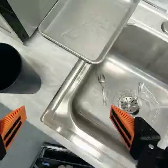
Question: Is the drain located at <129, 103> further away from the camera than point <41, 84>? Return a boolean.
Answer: true

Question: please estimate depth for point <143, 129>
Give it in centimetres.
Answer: about 12.6 cm

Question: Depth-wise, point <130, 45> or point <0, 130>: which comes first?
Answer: point <0, 130>

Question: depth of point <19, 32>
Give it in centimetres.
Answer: about 26.8 cm

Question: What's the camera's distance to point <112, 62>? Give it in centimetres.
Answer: about 58.8 cm

